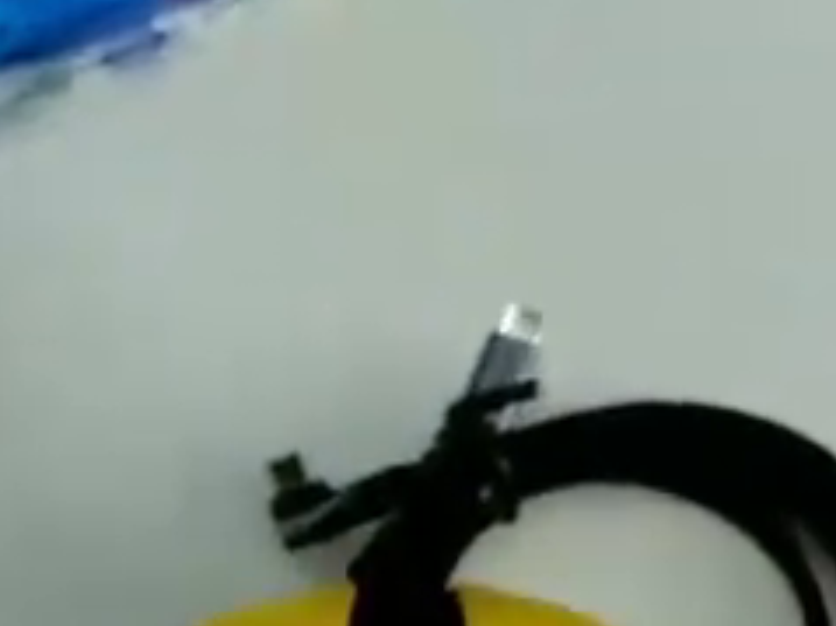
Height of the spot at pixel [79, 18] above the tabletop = 0.6 inches
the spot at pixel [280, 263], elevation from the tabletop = 0.0 inches
